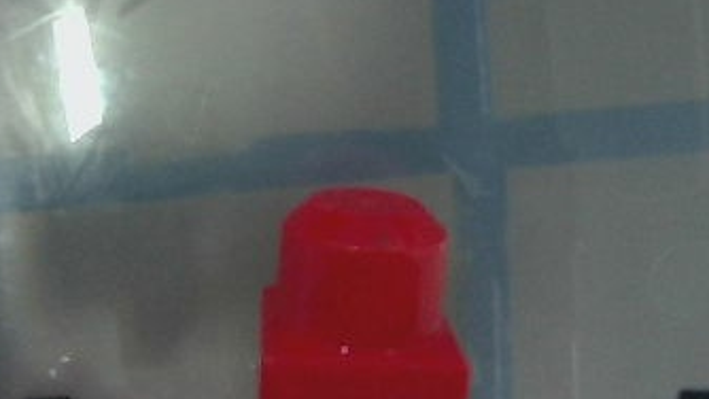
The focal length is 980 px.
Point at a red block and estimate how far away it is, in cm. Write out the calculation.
Location: (364, 378)
Edge pixels: (259, 376), (469, 384)
Size in the image = sqrt((469 - 259)^2 + (384 - 376)^2) = 210 px
Actual size: about 3.1 cm
Depth = focal length * actual size / size in the image = 980 * 3.1 / 210 = 14.5 cm
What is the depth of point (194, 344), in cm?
18.0
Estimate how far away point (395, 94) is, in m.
0.18
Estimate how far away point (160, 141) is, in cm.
17.5
